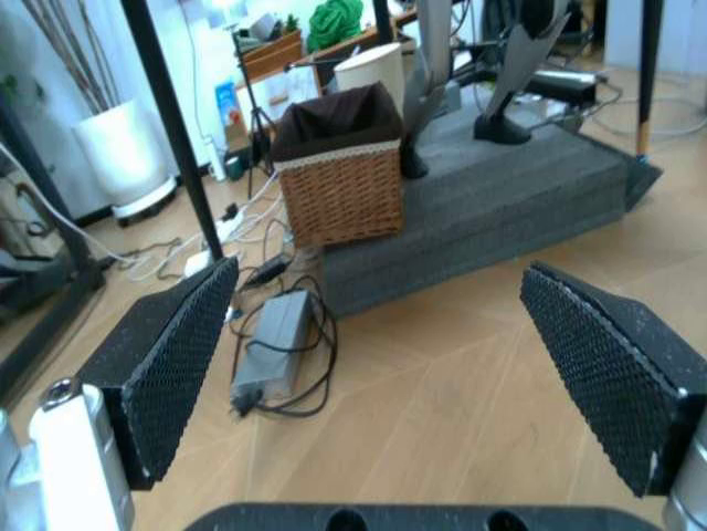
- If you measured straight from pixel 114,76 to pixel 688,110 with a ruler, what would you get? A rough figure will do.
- 291 centimeters
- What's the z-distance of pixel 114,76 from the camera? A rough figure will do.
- 228 centimeters
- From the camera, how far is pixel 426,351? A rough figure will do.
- 78 centimeters
